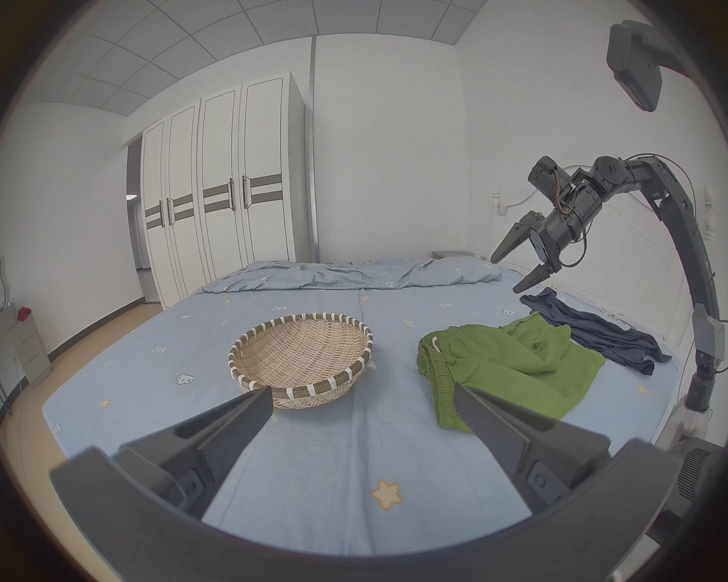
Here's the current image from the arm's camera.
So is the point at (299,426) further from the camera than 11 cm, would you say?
yes
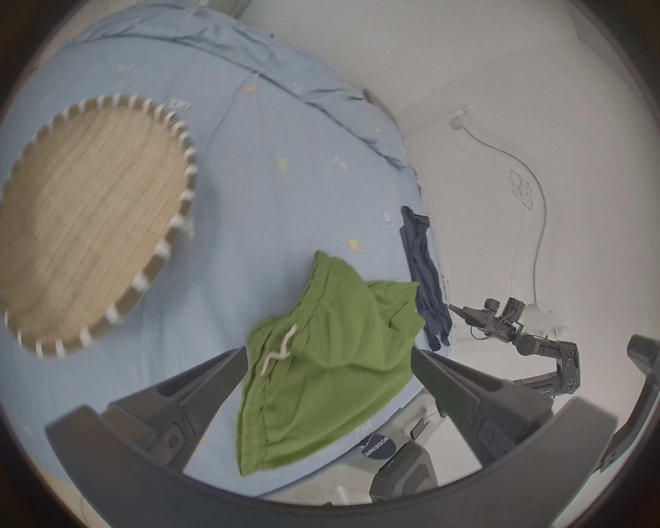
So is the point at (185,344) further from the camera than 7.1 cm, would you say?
yes
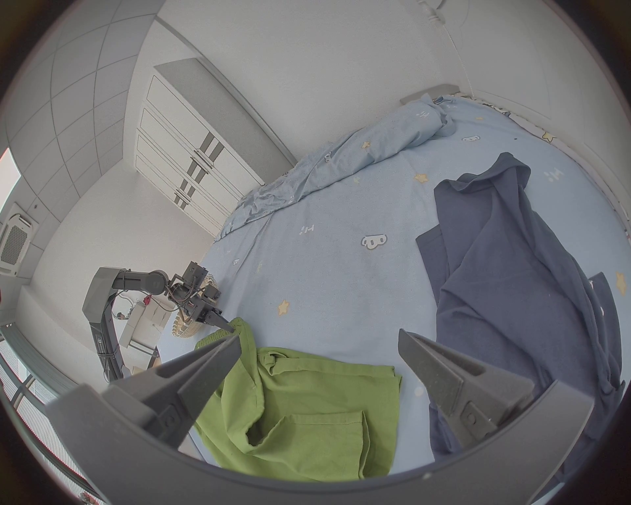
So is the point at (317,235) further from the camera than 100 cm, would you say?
no
